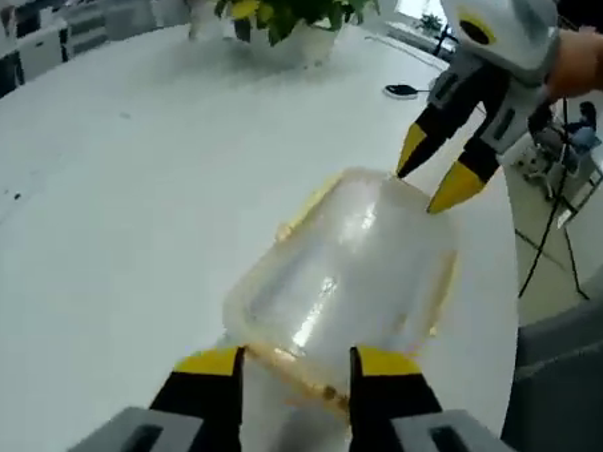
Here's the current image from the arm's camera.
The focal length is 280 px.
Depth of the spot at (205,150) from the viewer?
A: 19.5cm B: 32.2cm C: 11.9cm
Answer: B
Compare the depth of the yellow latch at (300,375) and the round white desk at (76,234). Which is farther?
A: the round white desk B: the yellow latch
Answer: A
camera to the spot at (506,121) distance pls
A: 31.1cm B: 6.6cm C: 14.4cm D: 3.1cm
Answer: C
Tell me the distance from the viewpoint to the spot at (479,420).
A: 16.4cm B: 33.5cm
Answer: A
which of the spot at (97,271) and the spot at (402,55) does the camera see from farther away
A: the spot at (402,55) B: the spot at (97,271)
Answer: A
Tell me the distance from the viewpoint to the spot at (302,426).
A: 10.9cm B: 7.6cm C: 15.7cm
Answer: C
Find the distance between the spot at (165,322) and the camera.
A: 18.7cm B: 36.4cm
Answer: A
